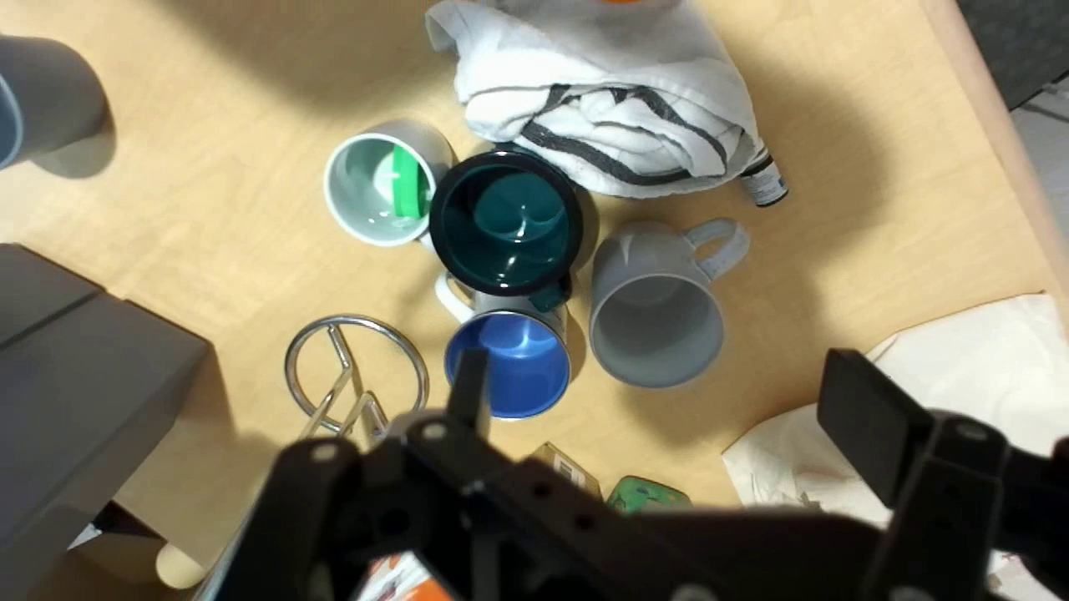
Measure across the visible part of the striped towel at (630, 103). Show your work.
Physical size ≈ 18.7 cm
Edges: (459, 103), (752, 103)
Size in the image = 752 - 459 = 293 px
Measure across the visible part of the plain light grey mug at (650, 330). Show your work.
Physical size ≈ 12.3 cm
Edges: (636, 387), (677, 231)
Size in the image = √((677 - 636)² + (387 - 231)²) = 161 px
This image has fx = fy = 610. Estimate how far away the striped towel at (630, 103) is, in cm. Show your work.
Distance = focal length · physical size / size in the image = 610 · 18.7 / 293 = 38.9 cm
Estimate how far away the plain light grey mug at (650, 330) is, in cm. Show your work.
Distance = focal length · physical size / size in the image = 610 · 12.3 / 161 = 46.6 cm
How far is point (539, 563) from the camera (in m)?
0.084
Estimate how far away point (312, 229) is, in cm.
51.6
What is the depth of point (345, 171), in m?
0.429
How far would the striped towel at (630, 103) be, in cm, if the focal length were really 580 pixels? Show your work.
Distance = focal length · physical size / size in the image = 580 · 18.7 / 293 = 37.0 cm
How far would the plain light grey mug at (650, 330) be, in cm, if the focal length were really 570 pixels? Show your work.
Distance = focal length · physical size / size in the image = 570 · 12.3 / 161 = 43.5 cm
